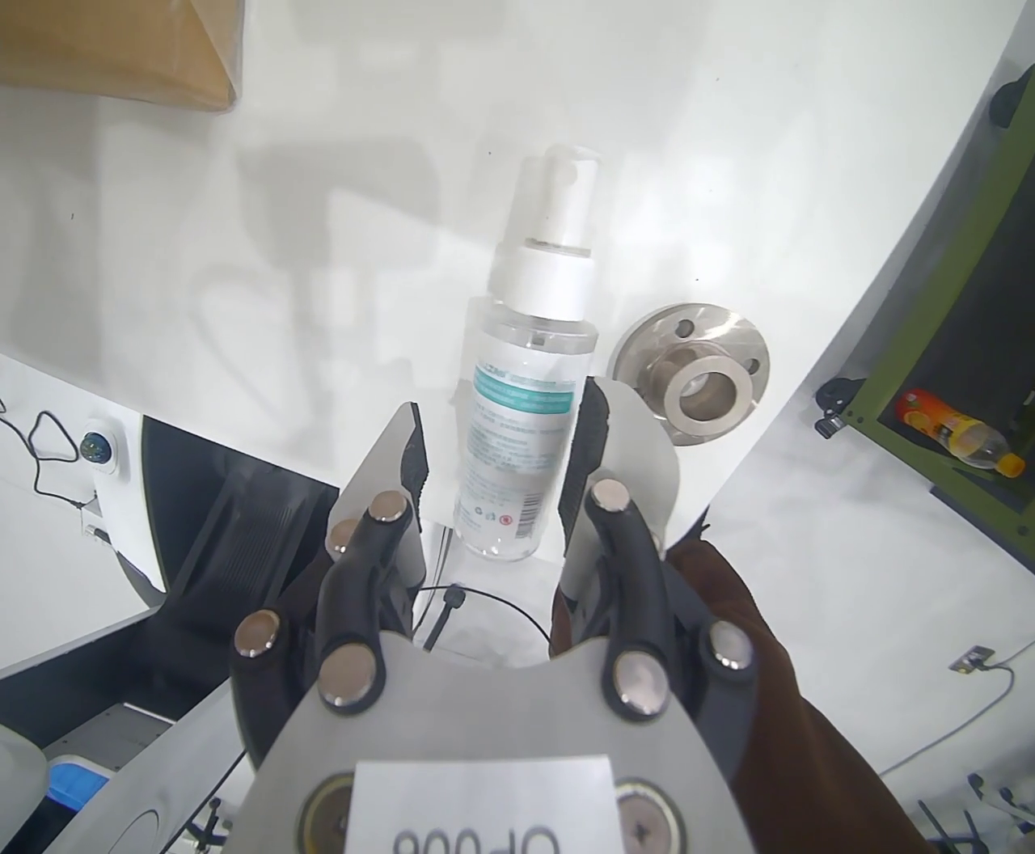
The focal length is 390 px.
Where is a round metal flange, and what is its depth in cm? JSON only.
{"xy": [695, 360], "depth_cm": 12.7}
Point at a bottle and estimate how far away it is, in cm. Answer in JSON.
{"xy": [537, 342], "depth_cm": 9.3}
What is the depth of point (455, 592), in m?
1.061
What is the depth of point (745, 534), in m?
0.921
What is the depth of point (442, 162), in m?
0.129
